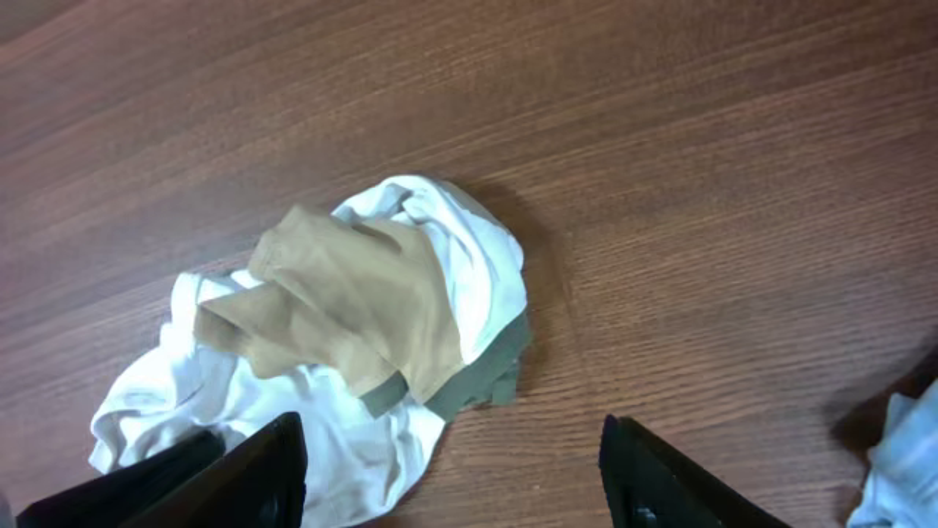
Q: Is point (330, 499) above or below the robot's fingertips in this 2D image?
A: below
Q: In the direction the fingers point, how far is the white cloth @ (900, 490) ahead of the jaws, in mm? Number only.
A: 59
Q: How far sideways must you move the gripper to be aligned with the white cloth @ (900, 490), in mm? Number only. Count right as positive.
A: 169
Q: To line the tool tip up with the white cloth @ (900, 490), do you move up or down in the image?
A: down
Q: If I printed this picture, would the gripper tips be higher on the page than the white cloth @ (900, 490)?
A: yes
